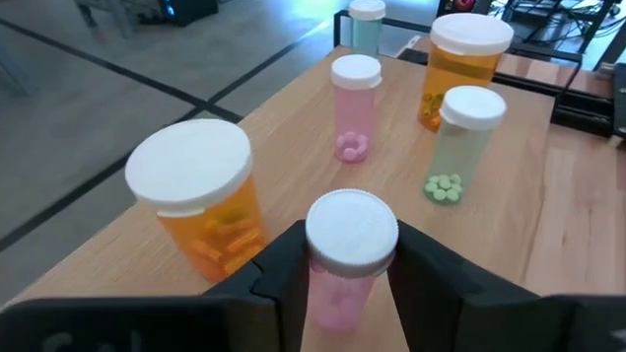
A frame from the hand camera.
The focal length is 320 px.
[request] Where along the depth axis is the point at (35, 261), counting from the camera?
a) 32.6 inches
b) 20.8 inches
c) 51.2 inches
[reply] c
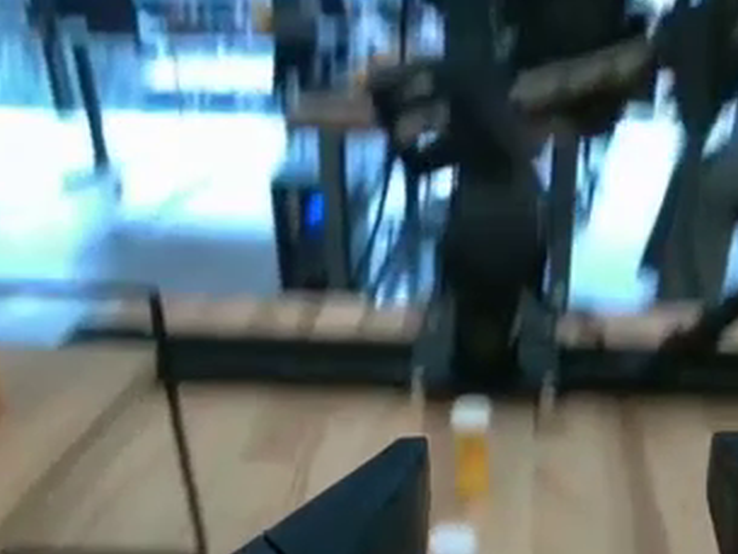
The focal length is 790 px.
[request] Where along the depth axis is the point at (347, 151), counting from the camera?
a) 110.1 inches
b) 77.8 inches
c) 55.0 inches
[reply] b
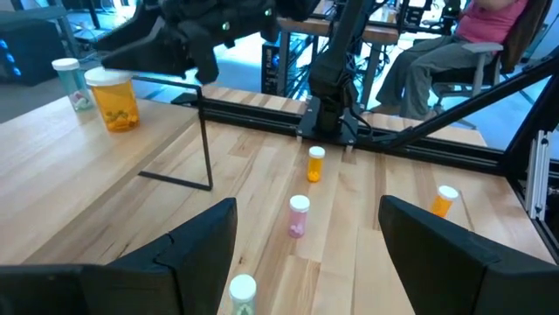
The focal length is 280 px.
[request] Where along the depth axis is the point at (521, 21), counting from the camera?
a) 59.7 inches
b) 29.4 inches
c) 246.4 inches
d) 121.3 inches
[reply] a
